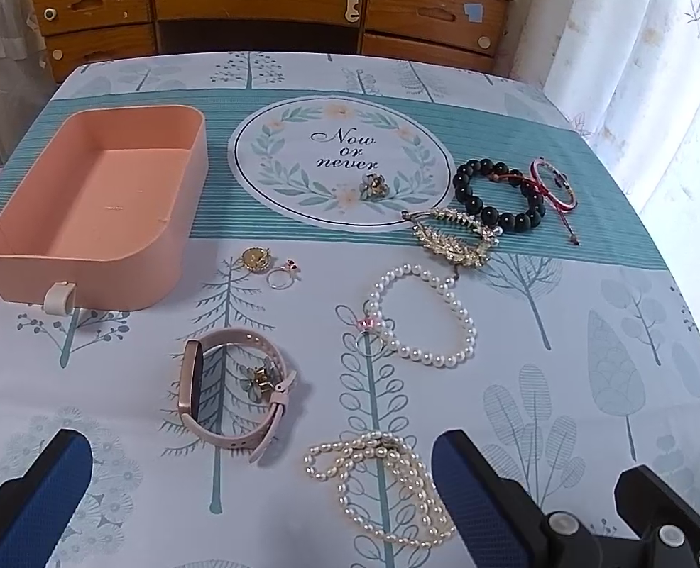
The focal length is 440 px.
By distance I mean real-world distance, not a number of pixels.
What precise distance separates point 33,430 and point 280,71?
45.9cm

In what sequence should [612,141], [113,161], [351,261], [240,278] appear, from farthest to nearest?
[612,141] > [113,161] > [351,261] > [240,278]

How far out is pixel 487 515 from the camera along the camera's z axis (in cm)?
8.3

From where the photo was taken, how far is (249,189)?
1.106 feet

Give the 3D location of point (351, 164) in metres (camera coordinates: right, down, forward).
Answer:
(0.003, -0.105, 0.377)

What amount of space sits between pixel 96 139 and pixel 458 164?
33.8 centimetres

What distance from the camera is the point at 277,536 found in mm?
189

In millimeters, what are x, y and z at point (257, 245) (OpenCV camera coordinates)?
(-64, -27, 301)

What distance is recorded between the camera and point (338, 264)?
0.302 metres

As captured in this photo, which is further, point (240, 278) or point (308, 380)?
point (240, 278)

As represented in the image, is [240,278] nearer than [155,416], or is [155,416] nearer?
[155,416]

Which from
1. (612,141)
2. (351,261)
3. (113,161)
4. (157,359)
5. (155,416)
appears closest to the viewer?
(155,416)

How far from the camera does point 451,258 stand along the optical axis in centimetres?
31.6

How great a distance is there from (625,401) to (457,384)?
145 millimetres

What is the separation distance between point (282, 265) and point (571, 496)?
24.5 cm

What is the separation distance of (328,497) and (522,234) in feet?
0.878

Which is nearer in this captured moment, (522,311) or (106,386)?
(106,386)

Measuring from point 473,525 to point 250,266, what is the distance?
23.0cm

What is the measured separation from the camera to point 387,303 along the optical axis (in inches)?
11.35

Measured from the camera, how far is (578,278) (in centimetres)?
33.9

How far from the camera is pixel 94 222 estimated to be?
0.950 feet

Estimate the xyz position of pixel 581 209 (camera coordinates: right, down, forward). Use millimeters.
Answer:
(243, -77, 403)

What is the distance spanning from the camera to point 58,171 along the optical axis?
289mm
